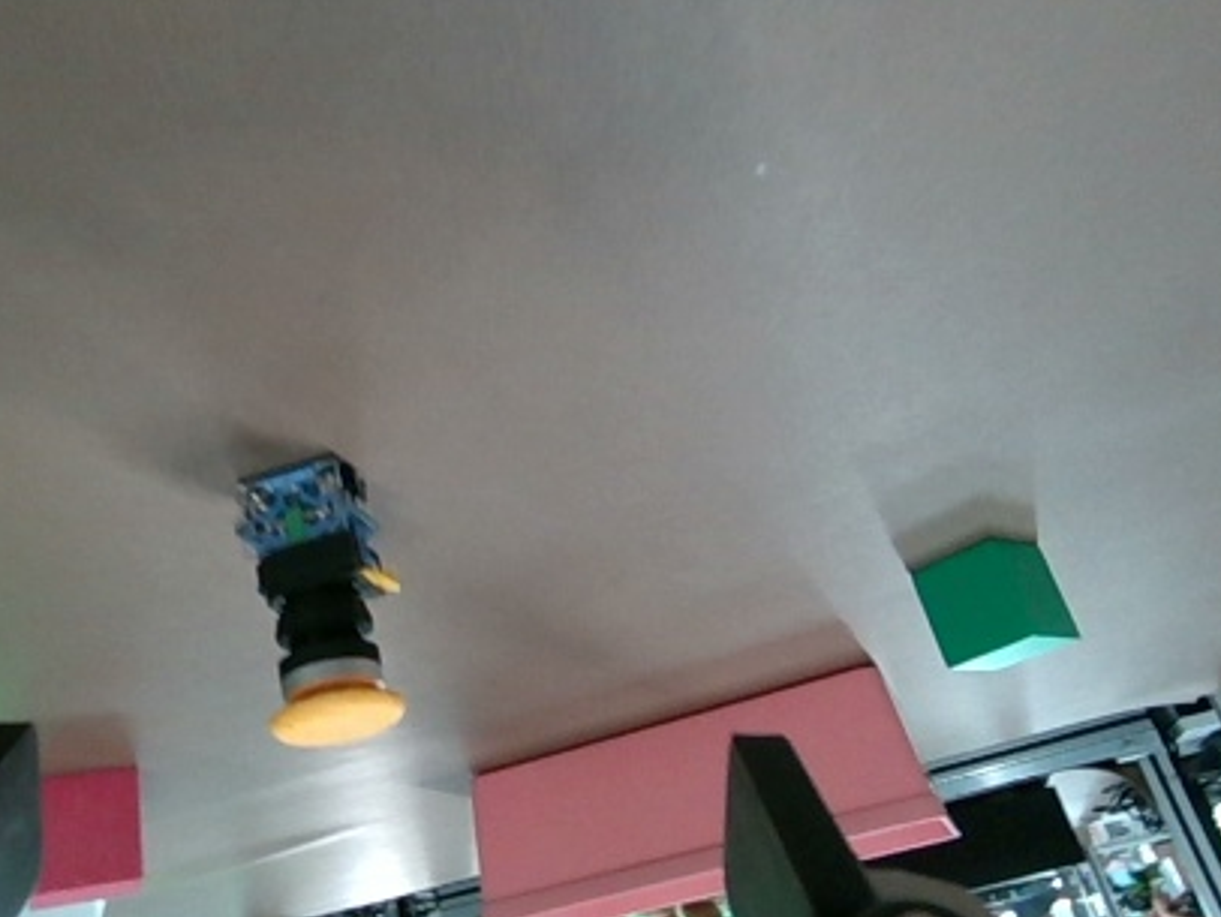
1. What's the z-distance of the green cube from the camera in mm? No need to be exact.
559 millimeters
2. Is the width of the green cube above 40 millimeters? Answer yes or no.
yes
